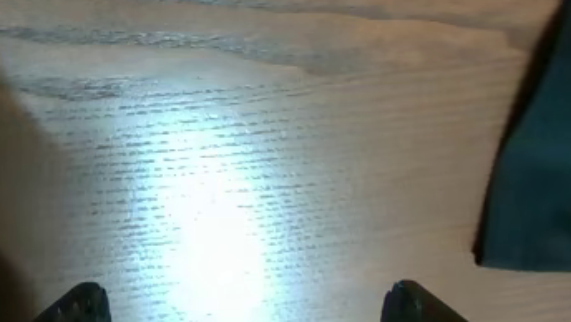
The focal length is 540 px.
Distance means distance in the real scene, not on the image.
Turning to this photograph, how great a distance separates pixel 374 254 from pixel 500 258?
0.065 m

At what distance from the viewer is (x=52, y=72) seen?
6.58 inches

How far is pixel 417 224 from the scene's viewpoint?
9.77 inches

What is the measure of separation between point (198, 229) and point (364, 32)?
0.100 m

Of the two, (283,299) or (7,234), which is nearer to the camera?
(7,234)

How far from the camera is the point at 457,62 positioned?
208 mm

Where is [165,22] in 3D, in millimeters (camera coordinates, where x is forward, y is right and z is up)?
(169, -39, 45)

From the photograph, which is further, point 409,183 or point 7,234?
point 409,183

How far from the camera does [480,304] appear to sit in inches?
11.46

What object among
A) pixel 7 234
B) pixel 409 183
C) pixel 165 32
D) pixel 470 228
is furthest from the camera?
pixel 470 228

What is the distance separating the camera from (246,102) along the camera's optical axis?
0.631 ft

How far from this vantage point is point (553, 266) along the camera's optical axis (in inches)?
11.05

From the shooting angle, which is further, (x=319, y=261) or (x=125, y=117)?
(x=319, y=261)

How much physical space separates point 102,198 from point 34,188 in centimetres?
2.4

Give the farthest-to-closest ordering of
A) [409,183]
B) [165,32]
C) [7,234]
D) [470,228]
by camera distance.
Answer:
[470,228], [409,183], [7,234], [165,32]

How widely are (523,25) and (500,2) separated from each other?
0.051ft

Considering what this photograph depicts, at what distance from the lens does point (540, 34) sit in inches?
8.36

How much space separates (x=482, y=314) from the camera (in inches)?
11.64

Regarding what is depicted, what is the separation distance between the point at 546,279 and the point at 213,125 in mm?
205

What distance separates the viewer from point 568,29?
0.695 feet

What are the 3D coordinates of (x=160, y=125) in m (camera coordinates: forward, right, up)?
(0.188, -0.044, 0.013)

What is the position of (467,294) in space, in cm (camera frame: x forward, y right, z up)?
(28.3, 9.1, -6.7)

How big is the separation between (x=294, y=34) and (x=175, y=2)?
1.67 inches
